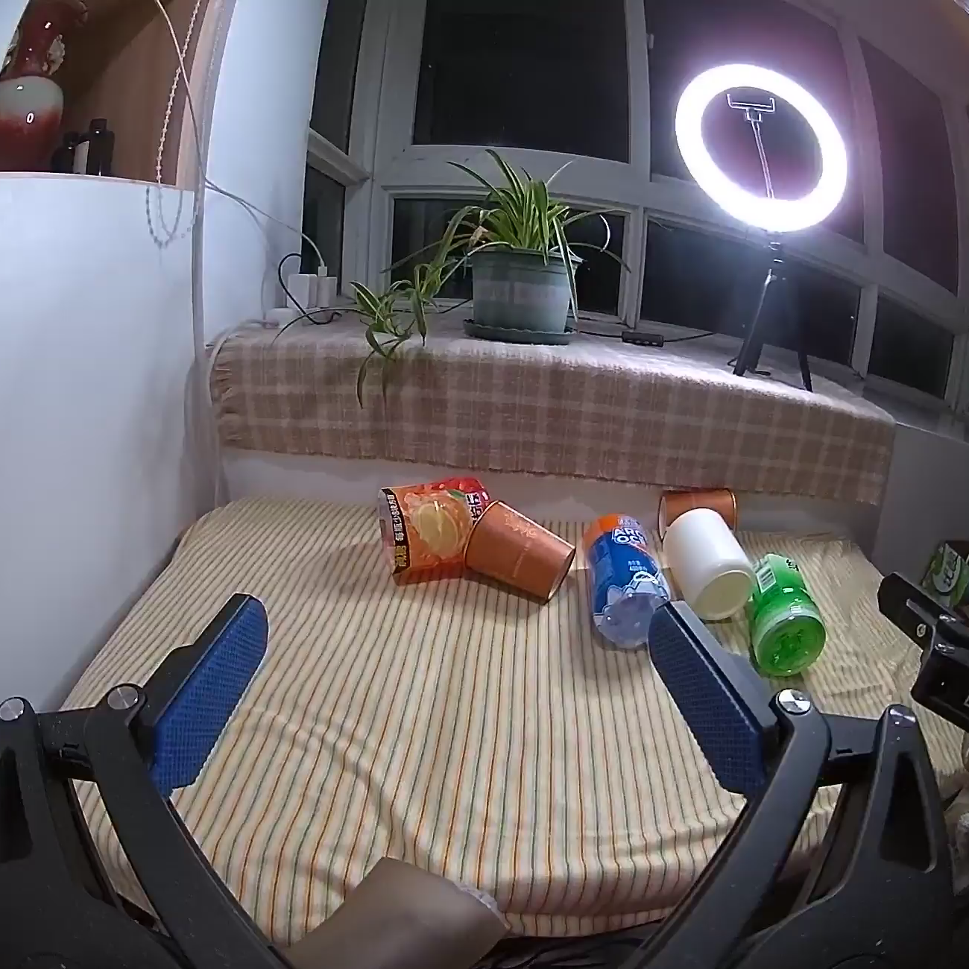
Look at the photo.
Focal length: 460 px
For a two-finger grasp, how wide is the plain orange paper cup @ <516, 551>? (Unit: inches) Something like 2.4 in.
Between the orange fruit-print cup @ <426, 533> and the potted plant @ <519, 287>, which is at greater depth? The potted plant is farther.
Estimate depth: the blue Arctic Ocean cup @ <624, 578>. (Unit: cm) Roughly 33.2 cm from the viewpoint.
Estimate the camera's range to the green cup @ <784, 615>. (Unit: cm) Roughly 27.9 cm from the viewpoint.
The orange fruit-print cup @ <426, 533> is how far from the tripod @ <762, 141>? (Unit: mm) About 677 mm, straight-line.
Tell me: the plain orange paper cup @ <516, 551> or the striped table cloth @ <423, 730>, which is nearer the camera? The striped table cloth is in front.
